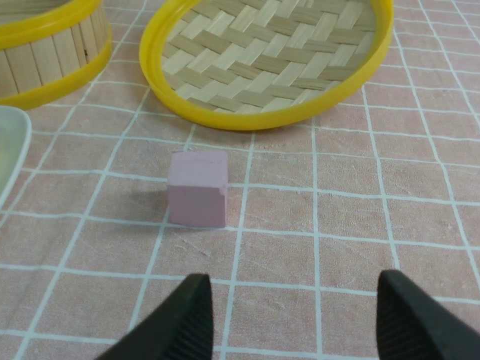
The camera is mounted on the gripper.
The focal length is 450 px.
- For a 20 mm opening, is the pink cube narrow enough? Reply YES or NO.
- NO
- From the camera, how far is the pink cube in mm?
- Estimated at 272 mm.
